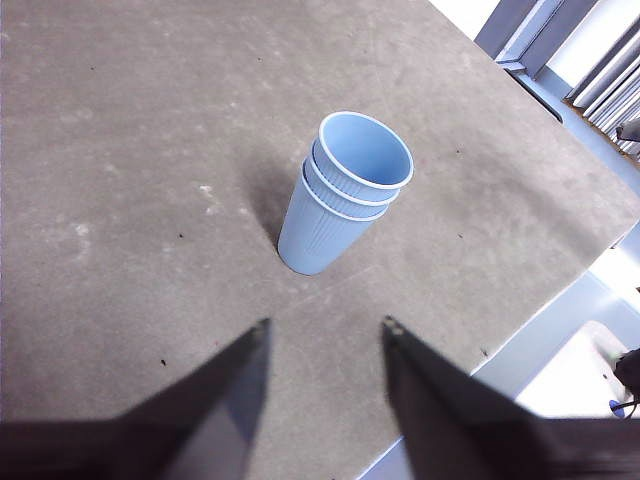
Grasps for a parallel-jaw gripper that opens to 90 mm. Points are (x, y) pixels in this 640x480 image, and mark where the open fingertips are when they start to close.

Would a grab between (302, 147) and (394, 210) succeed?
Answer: Yes

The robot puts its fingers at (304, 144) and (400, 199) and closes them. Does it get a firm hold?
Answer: Yes

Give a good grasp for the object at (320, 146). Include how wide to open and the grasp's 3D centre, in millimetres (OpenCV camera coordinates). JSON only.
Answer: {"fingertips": [[306, 142], [400, 200]], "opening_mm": 90, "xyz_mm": [21, -57, 372]}

